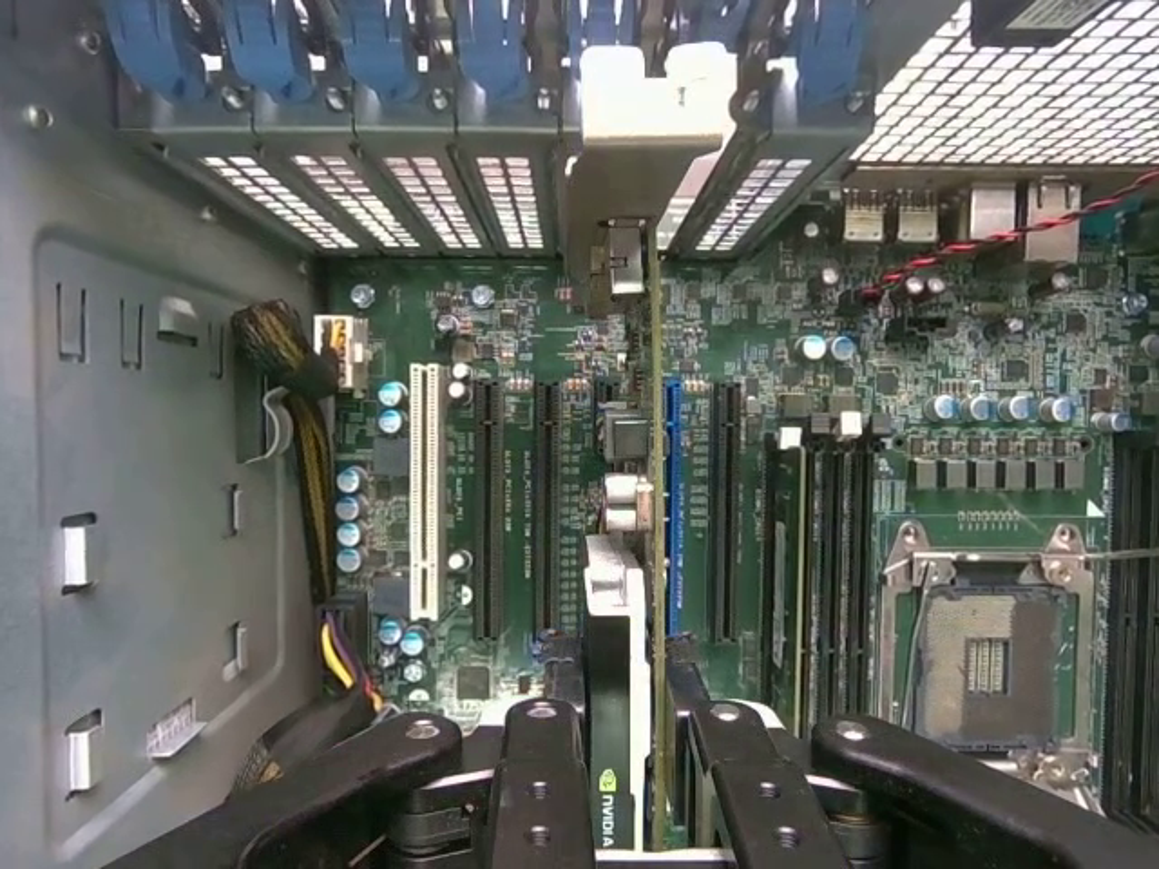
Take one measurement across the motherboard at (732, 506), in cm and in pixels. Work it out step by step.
Real span ≈ 27.3 cm
Edges: (339, 504), (1116, 509)
Apparent span = √((1116 - 339)² + (509 - 504)²) = 777 px
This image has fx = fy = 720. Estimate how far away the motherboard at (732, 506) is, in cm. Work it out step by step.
Depth = focal length · real span / apparent span = 720 · 27.3 / 777 = 25.3 cm
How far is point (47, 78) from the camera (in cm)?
12.2
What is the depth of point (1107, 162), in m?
0.21
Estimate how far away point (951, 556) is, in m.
0.25
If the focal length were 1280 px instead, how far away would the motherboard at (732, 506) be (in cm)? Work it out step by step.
Depth = focal length · real span / apparent span = 1280 · 27.3 / 777 = 45.0 cm
